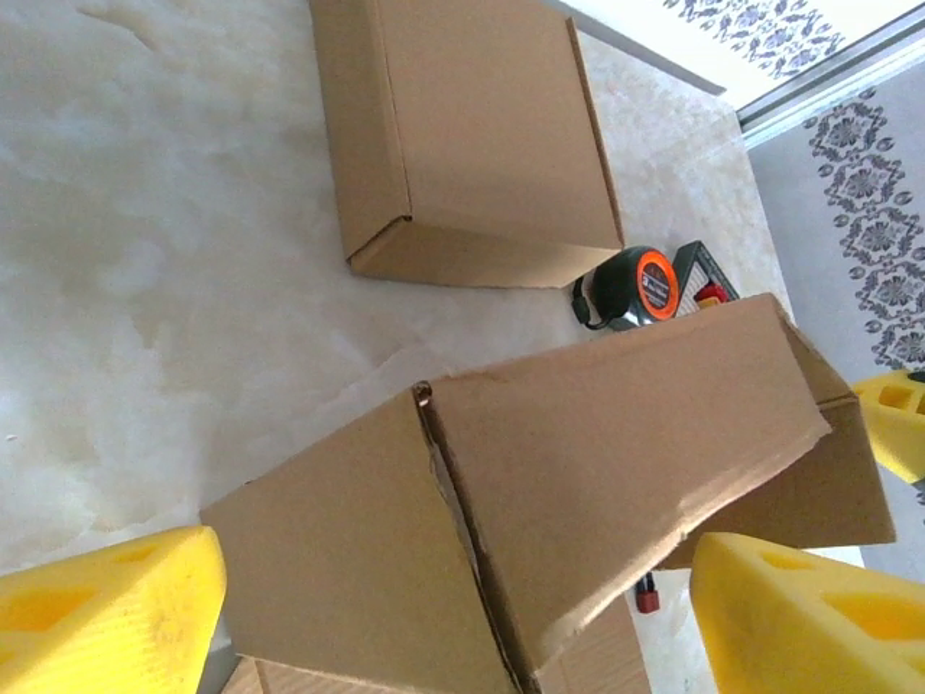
Swiping the tape measure toward the gripper: left or right, from the camera's view? left
Sideways bump of the tape measure with the gripper: leading edge is left or right, camera view? right
